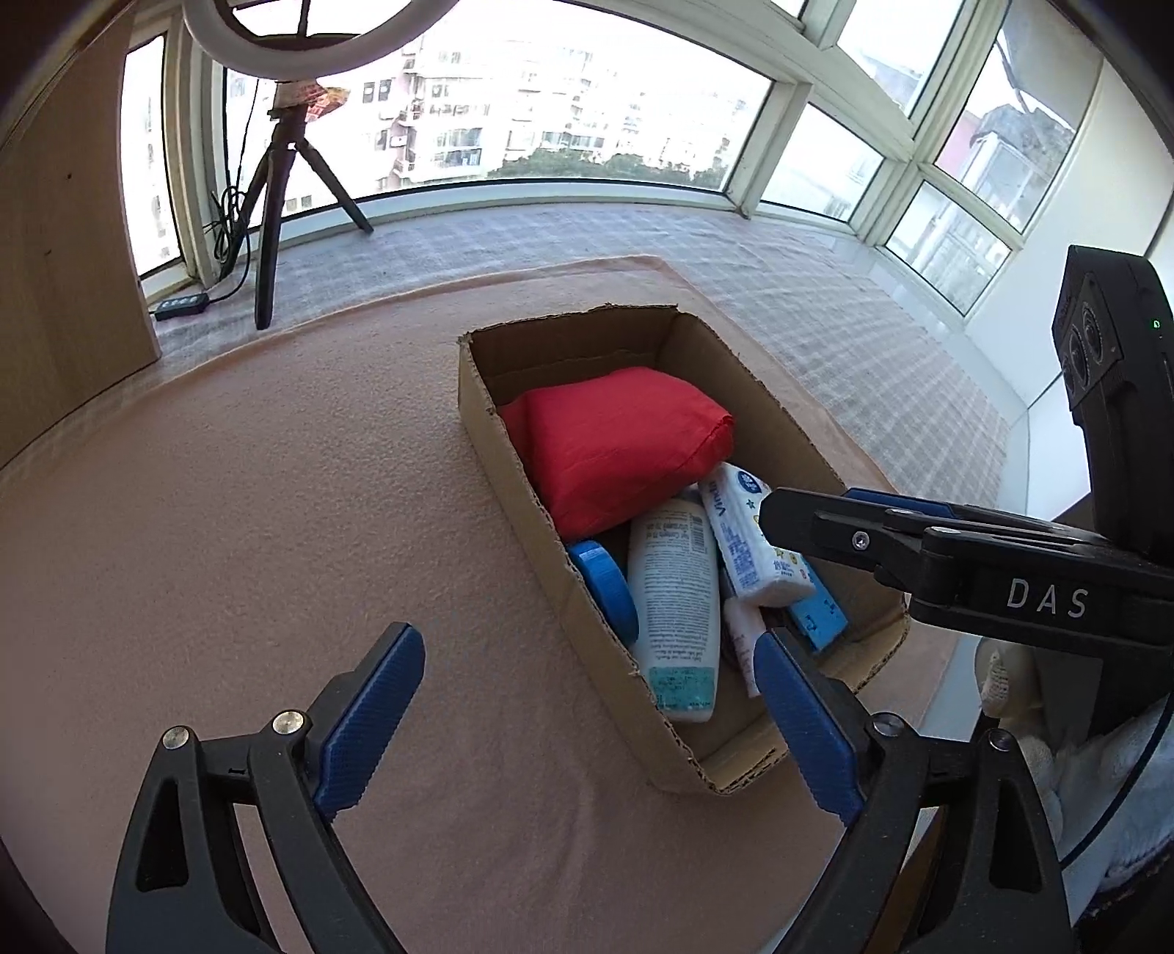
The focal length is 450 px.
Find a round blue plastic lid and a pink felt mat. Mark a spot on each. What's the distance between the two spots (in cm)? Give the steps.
Round blue plastic lid: at (606, 584), depth ≈ 16.7 cm
Pink felt mat: at (257, 514), depth ≈ 20.6 cm
Difference in the image plane ≈ 19.5 cm
Depth difference = 20.6 - 16.7 = 3.9 cm
Distance = sqrt(difference in the image plane^2 + depth difference^2) = sqrt(19.5^2 + 3.9^2) = 19.9 cm
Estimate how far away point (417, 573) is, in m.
0.216
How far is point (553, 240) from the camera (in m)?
0.453
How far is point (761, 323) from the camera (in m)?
0.457
